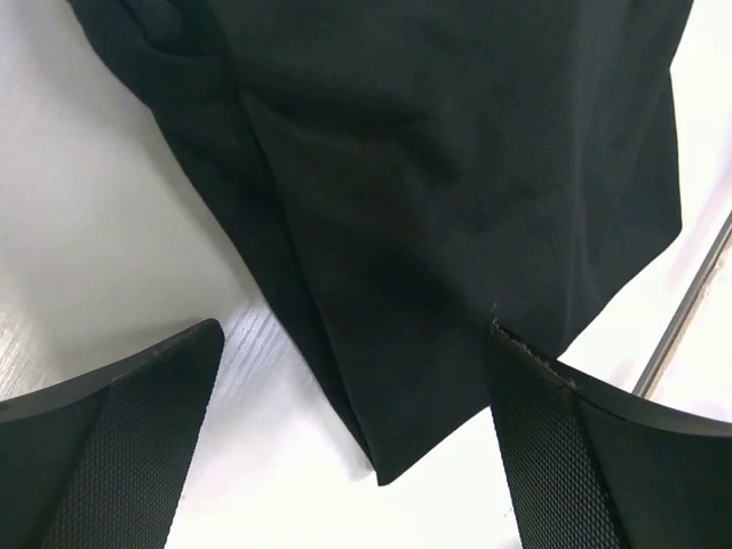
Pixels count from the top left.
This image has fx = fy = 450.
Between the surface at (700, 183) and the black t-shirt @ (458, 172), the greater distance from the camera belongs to the surface at (700, 183).
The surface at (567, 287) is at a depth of 211 millimetres.
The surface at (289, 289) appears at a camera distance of 154 millimetres.
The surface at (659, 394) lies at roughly 358 millimetres from the camera.
